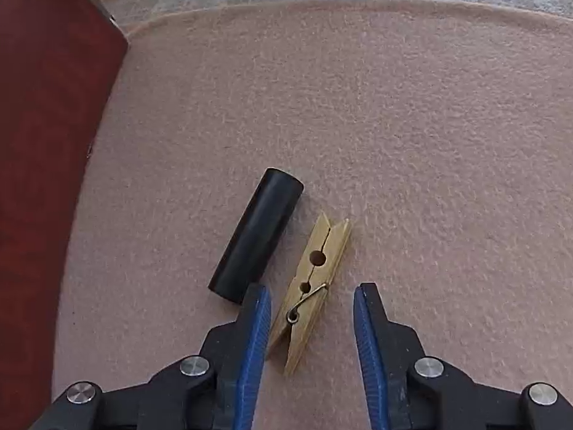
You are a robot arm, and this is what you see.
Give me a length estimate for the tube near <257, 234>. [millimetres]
roughly 52 mm
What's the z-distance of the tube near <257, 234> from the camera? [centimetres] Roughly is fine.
roughly 14 cm
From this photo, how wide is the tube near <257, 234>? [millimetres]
roughly 17 mm
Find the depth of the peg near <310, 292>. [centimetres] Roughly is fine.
roughly 13 cm
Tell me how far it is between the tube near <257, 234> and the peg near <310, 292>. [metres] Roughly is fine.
roughly 0.03 m
